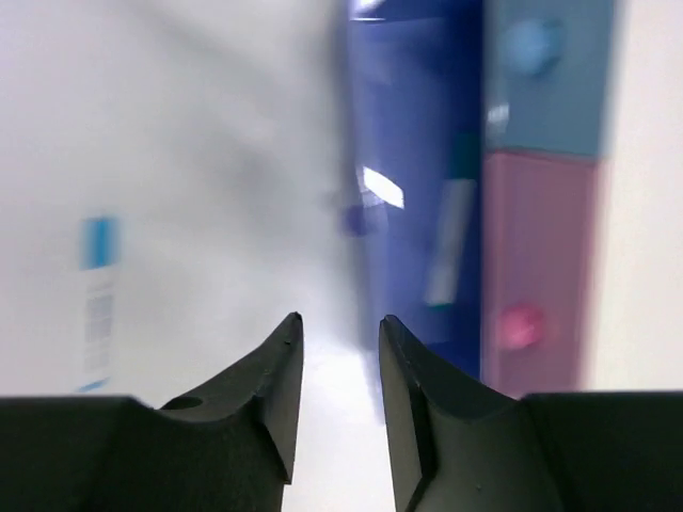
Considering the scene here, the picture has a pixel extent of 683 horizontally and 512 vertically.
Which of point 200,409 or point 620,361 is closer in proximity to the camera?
point 200,409

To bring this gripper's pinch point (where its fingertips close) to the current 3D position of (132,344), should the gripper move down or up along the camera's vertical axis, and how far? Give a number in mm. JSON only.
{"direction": "down", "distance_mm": 36}

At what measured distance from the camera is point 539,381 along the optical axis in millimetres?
174

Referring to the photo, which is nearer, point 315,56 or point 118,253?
point 315,56

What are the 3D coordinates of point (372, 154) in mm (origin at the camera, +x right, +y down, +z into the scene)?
(15, -69, 270)

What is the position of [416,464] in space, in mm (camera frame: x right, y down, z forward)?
(12, 37, 75)

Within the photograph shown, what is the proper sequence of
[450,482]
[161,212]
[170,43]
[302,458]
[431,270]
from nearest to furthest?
1. [450,482]
2. [170,43]
3. [161,212]
4. [431,270]
5. [302,458]

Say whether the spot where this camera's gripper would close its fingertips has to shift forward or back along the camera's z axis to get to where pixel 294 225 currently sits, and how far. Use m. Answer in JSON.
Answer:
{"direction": "forward", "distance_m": 0.130}

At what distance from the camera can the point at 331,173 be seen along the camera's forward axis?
0.890 ft

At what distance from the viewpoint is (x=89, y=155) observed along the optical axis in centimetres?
24.9

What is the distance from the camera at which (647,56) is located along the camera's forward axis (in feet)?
0.906

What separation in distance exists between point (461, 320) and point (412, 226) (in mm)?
84

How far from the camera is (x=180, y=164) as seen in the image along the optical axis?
258 millimetres

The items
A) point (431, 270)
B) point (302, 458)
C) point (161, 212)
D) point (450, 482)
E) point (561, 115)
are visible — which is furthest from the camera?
point (302, 458)

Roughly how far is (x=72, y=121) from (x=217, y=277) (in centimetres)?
12.5

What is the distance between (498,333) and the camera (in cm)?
19.9

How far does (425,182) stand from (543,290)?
0.136m

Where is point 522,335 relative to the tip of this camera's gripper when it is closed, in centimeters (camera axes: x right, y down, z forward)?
(7.8, 1.1, 3.2)

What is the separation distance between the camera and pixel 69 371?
0.953 ft

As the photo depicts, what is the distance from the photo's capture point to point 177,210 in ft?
0.873

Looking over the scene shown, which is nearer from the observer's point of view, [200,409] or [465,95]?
[200,409]

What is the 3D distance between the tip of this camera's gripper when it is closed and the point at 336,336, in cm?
16.3

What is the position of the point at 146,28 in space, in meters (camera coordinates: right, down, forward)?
(-0.114, -0.131, 0.233)

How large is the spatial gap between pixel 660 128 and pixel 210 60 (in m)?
0.304

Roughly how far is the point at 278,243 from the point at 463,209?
5.08 inches

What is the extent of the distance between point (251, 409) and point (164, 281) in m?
0.235

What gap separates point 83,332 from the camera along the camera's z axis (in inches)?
11.13
